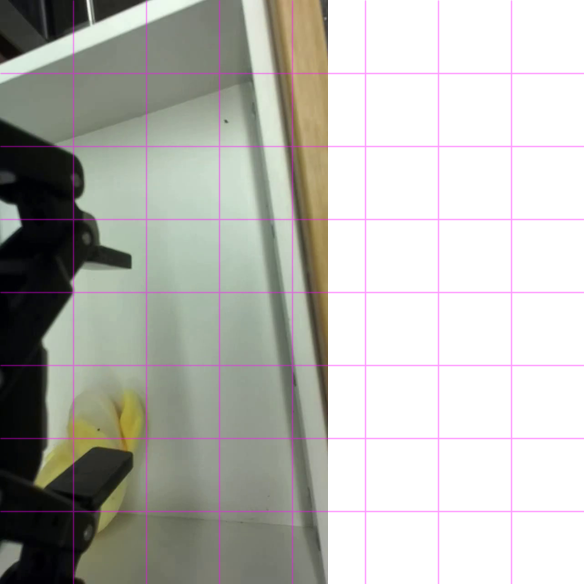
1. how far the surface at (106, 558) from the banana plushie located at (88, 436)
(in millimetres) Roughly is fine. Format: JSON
{"value_mm": 107}
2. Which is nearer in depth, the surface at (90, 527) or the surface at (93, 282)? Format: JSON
{"value": "surface at (90, 527)"}
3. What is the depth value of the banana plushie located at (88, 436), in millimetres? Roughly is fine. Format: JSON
{"value_mm": 260}
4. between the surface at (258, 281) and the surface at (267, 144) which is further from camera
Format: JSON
{"value": "surface at (258, 281)"}
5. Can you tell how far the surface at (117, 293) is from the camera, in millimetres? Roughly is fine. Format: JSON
{"value_mm": 319}
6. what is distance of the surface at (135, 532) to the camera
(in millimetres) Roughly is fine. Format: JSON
{"value_mm": 298}
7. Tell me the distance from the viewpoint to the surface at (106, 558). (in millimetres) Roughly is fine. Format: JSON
{"value_mm": 275}
